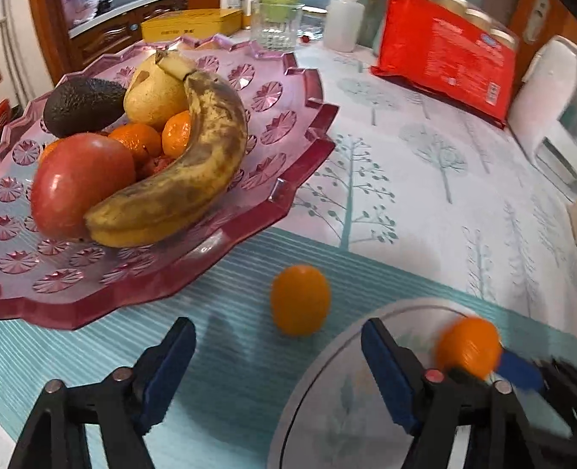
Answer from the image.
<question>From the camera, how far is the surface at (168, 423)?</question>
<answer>10.1 cm</answer>
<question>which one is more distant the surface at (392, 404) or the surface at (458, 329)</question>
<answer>the surface at (458, 329)</answer>
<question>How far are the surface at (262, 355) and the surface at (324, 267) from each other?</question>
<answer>6.5 cm</answer>
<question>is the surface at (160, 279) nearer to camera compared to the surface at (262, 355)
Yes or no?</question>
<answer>yes</answer>
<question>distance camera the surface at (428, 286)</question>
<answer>16.6 cm</answer>
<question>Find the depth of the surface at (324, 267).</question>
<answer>16.2 cm</answer>
